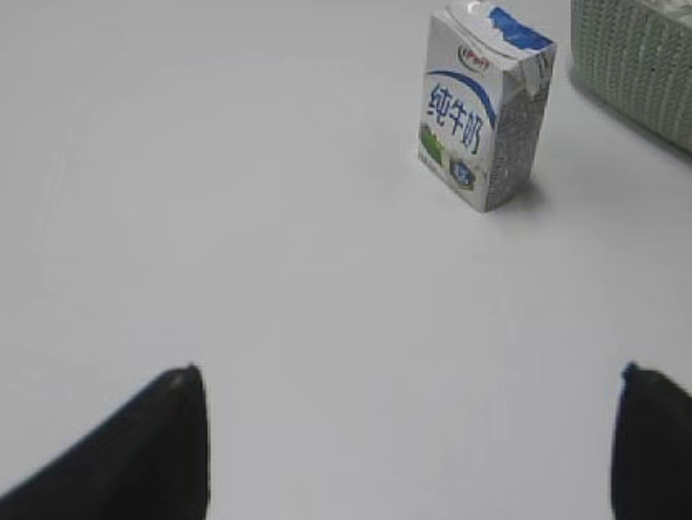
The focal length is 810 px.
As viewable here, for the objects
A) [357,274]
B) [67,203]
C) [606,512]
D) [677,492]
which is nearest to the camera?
[677,492]

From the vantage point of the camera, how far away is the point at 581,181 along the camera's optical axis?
503 mm

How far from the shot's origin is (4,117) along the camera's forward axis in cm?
54.8

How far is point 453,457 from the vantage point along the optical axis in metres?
0.38

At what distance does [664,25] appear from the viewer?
46.4 centimetres

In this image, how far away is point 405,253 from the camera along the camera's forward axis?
1.525ft

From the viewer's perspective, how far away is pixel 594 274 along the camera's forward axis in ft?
1.49

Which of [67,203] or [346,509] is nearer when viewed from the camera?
[346,509]

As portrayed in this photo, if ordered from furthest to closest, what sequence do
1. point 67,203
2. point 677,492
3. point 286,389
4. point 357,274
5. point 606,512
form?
point 67,203 > point 357,274 > point 286,389 > point 606,512 > point 677,492

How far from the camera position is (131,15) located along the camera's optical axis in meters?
0.63

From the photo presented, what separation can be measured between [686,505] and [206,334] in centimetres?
35.5

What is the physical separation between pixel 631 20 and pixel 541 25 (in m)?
0.14

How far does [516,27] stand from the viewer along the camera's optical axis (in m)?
0.42

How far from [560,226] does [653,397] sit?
1.260ft

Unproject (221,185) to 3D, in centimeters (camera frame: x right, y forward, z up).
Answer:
(-7.6, 50.4, 4.6)

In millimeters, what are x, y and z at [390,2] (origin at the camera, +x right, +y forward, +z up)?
(36, 640, 206)

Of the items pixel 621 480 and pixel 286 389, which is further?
pixel 286 389

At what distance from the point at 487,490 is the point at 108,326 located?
0.685 feet

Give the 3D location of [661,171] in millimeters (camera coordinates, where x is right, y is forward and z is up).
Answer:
(201, 507, 56)

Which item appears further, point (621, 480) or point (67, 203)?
point (67, 203)

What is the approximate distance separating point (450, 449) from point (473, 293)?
9.5 cm

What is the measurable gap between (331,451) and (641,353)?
168 mm

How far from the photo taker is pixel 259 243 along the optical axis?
0.47 meters
